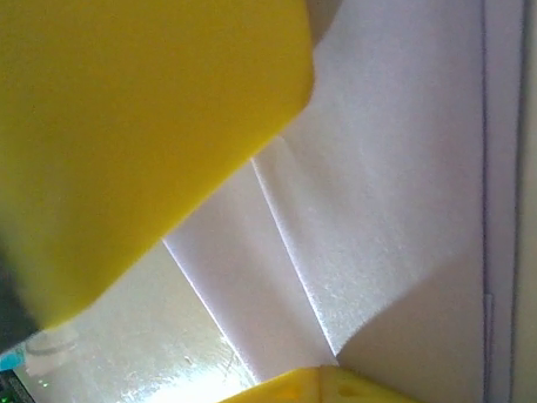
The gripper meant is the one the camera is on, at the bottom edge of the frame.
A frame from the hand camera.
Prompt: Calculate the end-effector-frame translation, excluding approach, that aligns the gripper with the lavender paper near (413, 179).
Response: Right 1.3 cm; up 4.9 cm

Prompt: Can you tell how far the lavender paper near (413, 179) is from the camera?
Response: Roughly 6.6 cm

